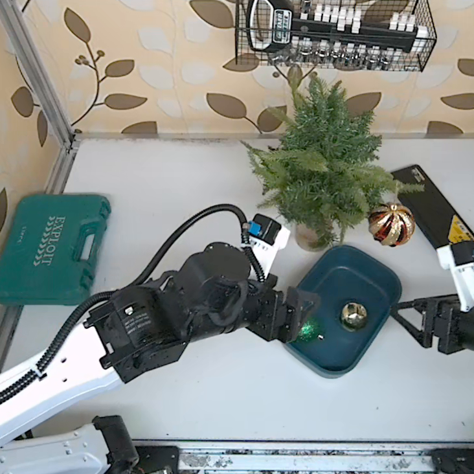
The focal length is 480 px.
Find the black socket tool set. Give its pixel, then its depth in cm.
(278, 22), 85.9 cm
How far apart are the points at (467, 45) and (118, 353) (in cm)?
96.9
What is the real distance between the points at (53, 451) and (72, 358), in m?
0.21
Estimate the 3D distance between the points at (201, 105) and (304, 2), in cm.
45.7
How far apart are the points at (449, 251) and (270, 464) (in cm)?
44.9
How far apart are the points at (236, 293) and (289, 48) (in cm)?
55.0
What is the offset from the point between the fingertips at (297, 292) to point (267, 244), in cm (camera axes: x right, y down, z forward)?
-4.3, -7.9, -8.6
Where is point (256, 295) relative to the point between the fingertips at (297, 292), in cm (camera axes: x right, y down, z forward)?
-5.7, -2.2, -11.4
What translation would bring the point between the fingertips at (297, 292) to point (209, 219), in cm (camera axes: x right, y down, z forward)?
-12.2, -10.6, -2.9
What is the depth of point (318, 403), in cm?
84.0
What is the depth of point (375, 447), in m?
0.79
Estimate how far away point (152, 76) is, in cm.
113.2
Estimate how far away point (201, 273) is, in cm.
47.9
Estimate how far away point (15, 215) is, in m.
1.03
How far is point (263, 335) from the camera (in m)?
0.59
